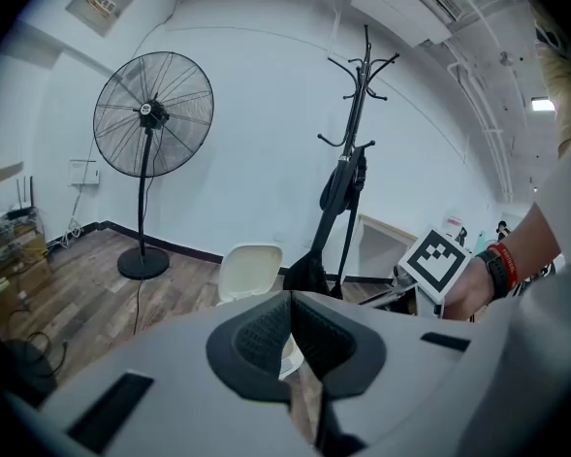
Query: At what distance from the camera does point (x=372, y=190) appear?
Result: 129.0cm.
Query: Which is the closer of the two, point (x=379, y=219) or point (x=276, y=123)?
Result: Point (x=276, y=123).
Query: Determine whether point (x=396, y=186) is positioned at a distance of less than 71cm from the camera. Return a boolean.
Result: False
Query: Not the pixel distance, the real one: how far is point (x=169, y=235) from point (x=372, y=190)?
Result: 197.8cm.
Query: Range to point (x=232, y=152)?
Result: 102.8cm.
